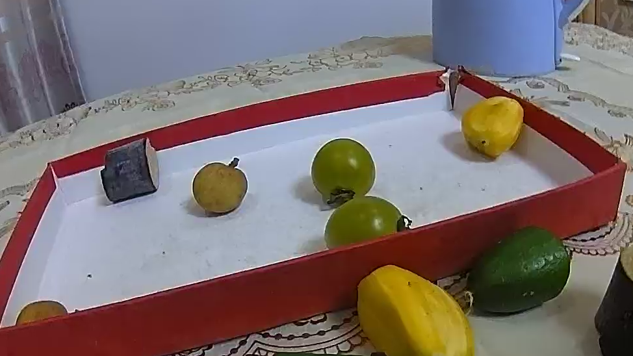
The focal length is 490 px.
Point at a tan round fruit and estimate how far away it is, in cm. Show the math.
Pixel: (219, 189)
Opposite edges: (193, 197), (247, 179)
Apparent span = √((247 − 193)² + (197 − 179)²) = 57 px
Physical span ≈ 3.2 cm
Distance = focal length × physical span / apparent span = 490 × 3.2 / 57 = 27.5 cm
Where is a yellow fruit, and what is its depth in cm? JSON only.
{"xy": [492, 125], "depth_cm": 28.7}
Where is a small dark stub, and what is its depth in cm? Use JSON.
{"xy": [130, 173], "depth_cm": 29.3}
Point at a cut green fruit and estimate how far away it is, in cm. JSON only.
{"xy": [520, 270], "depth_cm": 17.8}
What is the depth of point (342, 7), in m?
1.07
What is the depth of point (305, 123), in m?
0.35
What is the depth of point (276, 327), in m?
0.20
